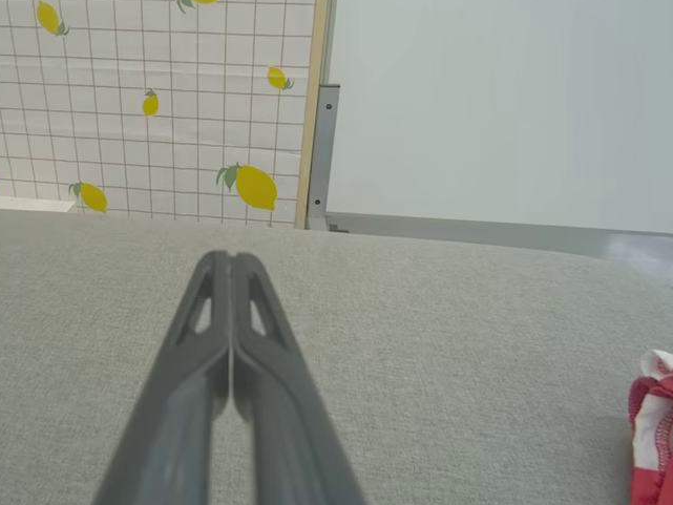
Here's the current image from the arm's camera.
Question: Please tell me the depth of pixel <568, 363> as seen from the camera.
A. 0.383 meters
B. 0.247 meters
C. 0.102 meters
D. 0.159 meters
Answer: A

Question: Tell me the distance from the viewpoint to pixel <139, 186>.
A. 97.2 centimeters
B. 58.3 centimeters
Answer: A

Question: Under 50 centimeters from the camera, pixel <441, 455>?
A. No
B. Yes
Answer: B

